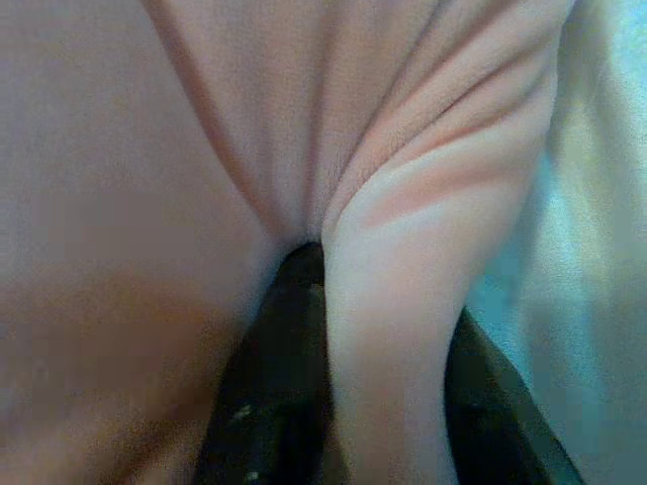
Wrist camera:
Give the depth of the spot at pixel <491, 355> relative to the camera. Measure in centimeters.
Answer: It's roughly 6.3 centimeters from the lens.
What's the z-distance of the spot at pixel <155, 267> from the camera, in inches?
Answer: About 2.5 inches.
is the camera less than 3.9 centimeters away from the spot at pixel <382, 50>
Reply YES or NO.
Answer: NO.
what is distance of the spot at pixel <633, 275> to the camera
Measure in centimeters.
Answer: About 9.3 centimeters from the camera.
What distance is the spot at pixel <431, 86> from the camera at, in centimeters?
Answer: The camera is 7.4 centimeters from the spot at pixel <431, 86>.
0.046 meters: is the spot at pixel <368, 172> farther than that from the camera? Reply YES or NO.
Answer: YES.
